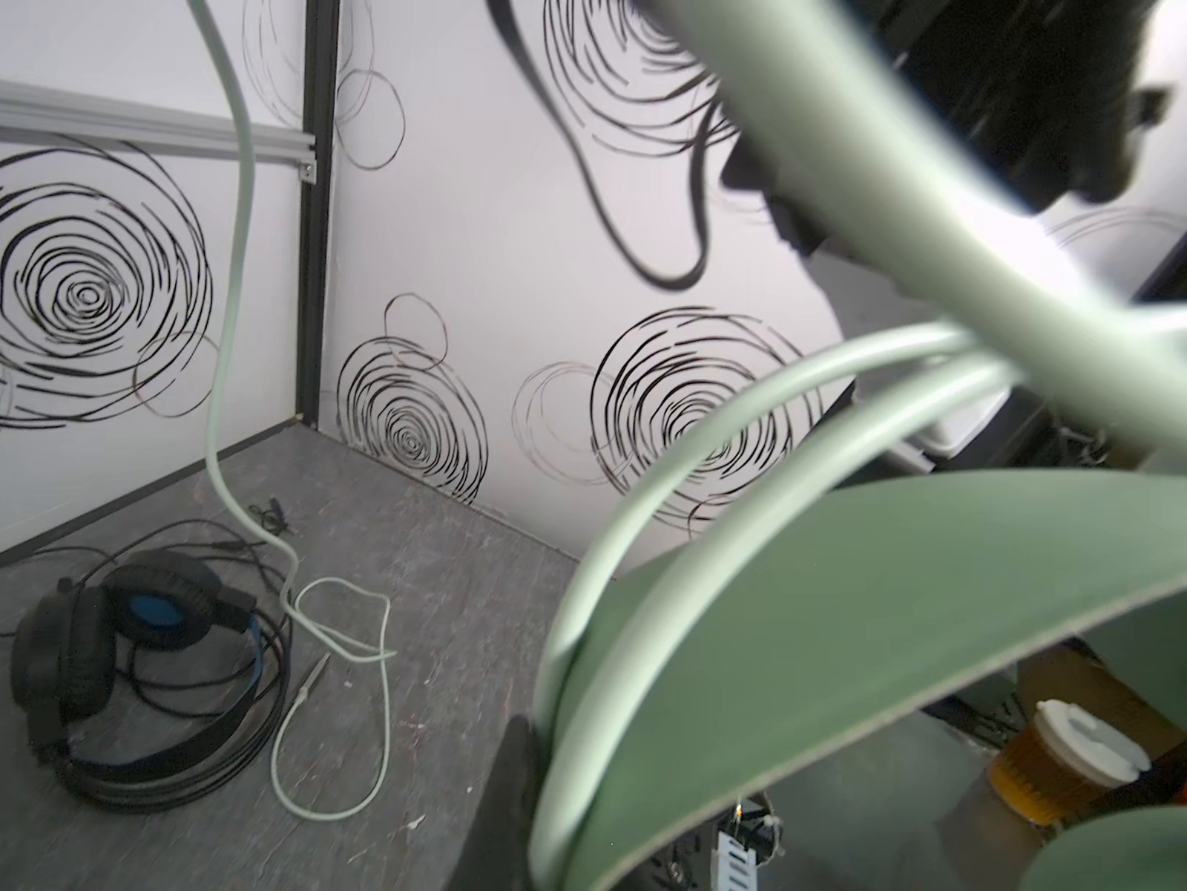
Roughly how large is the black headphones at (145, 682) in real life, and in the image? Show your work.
Physical size ≈ 17.8 cm
Edge pixels: (106, 576), (179, 773)
Apparent size = √((179 - 106)² + (773 - 576)²) = 210 px
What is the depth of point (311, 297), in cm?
82.9
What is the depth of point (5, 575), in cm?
52.5
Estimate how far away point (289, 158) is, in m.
0.704
